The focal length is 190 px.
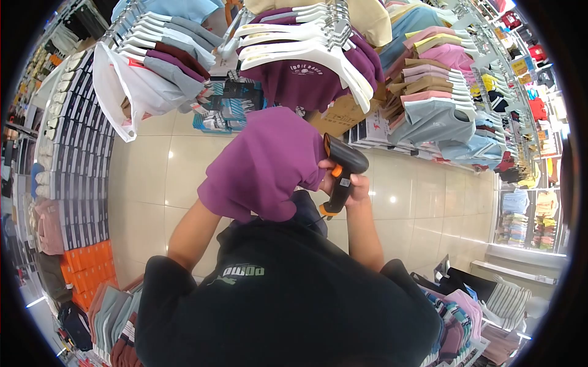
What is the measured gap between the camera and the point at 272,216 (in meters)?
0.39

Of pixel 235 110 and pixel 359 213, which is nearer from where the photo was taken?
pixel 359 213

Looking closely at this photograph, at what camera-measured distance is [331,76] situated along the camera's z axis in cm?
55.3

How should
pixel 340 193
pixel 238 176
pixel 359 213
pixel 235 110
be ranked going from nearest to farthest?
pixel 238 176 < pixel 340 193 < pixel 359 213 < pixel 235 110

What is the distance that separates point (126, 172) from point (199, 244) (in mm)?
1445

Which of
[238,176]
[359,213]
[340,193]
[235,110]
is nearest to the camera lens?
[238,176]

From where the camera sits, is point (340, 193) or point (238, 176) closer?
point (238, 176)

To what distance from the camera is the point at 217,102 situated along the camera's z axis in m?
1.05

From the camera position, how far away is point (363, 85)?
0.44 metres

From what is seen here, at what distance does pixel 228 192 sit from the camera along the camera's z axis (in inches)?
12.57

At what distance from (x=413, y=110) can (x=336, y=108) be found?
0.48m

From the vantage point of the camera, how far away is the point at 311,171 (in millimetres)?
290

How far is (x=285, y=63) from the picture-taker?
0.52 m

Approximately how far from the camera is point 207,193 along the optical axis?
0.32 m

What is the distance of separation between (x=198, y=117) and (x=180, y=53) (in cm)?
69.0

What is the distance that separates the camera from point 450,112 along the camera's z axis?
0.48 m

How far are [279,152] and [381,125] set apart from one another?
110.7 cm

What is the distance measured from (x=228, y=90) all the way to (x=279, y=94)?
0.43 meters

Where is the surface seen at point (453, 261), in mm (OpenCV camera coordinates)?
(2069, 988, 1498)

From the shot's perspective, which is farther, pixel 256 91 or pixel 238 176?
pixel 256 91

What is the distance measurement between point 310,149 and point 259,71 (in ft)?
1.21

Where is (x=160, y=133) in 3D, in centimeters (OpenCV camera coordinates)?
(-100.2, -38.1, 119.1)

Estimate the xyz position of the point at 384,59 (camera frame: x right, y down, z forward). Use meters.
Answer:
(0.513, -0.653, 0.743)
